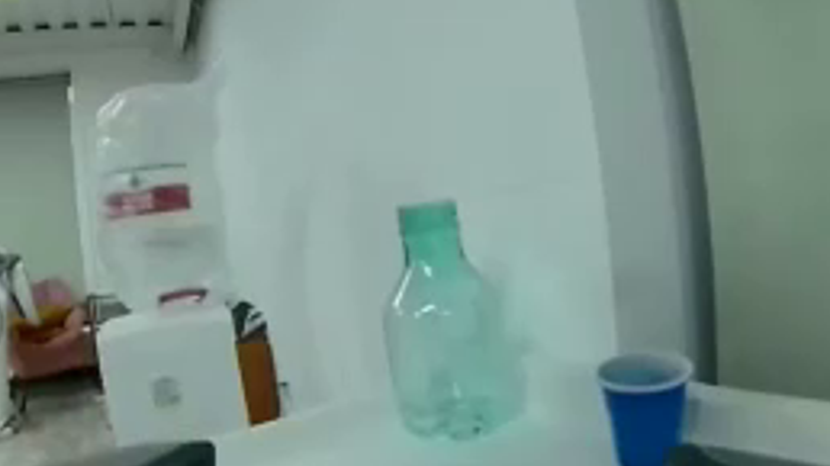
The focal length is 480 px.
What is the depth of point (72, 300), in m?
3.394
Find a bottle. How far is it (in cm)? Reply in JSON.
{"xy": [445, 326], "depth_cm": 46.1}
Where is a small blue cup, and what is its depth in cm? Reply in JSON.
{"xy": [651, 412], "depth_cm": 31.1}
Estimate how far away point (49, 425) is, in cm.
237.7
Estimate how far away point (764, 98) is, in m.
0.419
